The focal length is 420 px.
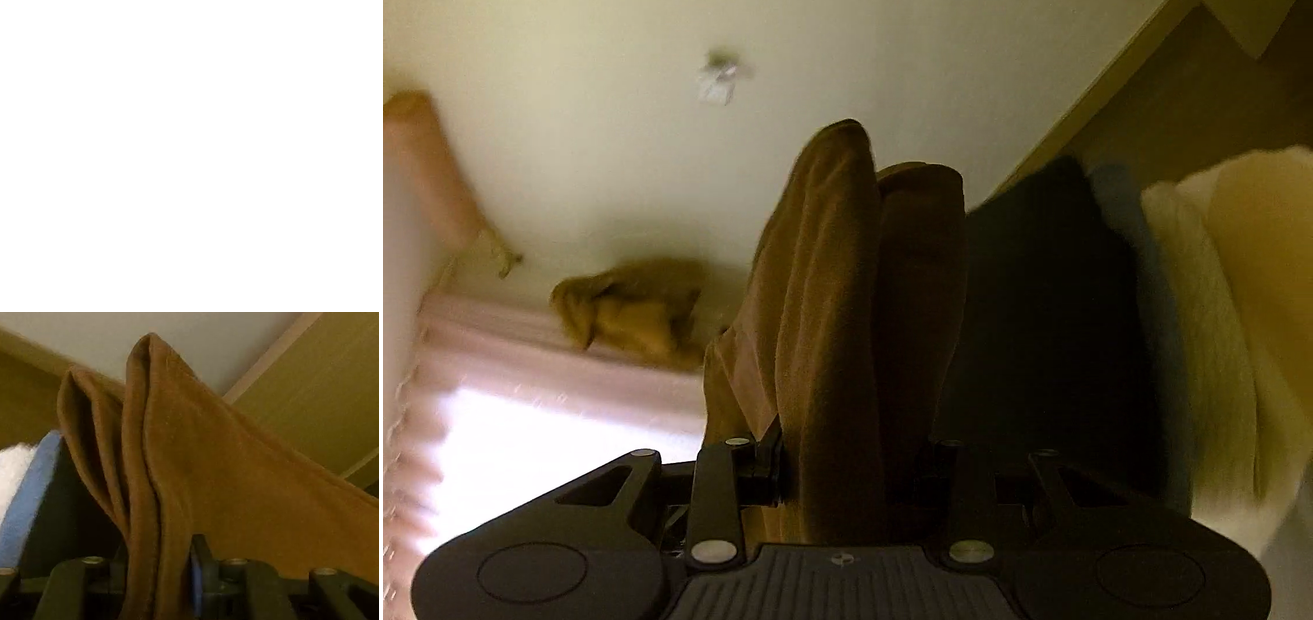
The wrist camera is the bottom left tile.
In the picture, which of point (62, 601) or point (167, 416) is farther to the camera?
point (167, 416)

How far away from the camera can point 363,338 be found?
85.2cm

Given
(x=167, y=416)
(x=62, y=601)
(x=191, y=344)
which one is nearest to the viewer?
(x=62, y=601)

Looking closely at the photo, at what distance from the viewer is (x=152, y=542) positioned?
118mm

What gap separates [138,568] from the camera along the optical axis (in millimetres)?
111

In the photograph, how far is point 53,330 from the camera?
3.629ft

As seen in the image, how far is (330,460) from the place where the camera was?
1.304 meters

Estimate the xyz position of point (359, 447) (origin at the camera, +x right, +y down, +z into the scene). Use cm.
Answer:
(53.9, -5.6, 125.6)

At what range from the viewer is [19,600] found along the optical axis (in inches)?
3.37

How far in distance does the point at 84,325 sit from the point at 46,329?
0.116 m

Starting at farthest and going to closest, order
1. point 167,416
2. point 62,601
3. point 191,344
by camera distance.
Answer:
1. point 191,344
2. point 167,416
3. point 62,601

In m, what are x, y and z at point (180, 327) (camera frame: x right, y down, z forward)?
(-0.023, -0.382, 1.120)

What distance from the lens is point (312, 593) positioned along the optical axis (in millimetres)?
92

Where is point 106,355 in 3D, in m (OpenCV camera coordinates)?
(-0.243, -0.325, 1.192)

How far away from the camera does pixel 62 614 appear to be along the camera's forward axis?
0.245 ft

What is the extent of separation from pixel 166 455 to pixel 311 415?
1002mm

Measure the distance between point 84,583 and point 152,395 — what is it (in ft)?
0.223

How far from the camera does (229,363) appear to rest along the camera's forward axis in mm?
1233

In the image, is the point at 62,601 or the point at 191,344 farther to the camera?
the point at 191,344

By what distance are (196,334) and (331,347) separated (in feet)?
1.375

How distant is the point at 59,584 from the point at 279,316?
3.705 ft

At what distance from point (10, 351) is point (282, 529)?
1198 mm
